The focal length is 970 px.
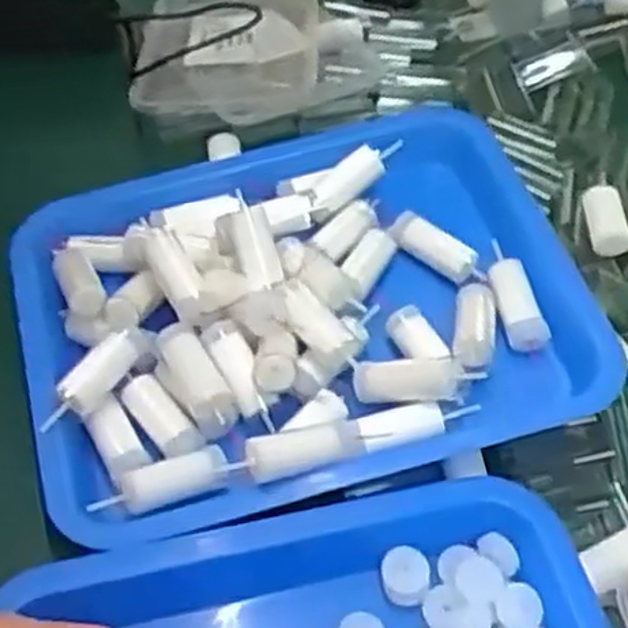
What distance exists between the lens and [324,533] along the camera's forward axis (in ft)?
1.415

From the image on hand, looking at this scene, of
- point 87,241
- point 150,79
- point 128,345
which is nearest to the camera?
point 128,345

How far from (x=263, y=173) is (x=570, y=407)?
0.718ft

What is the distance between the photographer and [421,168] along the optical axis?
578 mm

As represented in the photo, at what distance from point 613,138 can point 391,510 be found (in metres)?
0.311

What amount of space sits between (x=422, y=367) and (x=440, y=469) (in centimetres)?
5.1

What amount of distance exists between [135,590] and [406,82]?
0.394m

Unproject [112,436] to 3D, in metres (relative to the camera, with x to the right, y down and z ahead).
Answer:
(-0.098, 0.059, 0.464)

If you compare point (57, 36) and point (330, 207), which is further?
point (57, 36)

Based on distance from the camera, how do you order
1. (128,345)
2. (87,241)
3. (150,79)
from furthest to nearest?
(150,79) > (87,241) > (128,345)

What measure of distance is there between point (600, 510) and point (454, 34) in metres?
0.384

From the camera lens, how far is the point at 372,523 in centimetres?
43.5

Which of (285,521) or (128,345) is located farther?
(128,345)

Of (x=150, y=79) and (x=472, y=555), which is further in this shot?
(x=150, y=79)

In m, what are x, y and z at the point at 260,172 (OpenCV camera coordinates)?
(-0.030, -0.081, 0.554)

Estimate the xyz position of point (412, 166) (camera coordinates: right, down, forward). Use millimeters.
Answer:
(59, -88, 580)

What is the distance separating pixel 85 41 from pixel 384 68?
206 mm

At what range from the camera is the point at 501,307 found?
503 mm

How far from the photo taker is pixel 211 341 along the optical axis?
47.3cm

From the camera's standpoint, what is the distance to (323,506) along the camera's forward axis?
0.434 metres

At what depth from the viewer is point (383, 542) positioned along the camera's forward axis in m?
0.436

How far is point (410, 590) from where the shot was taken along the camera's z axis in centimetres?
43.1

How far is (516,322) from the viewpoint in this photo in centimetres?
49.5
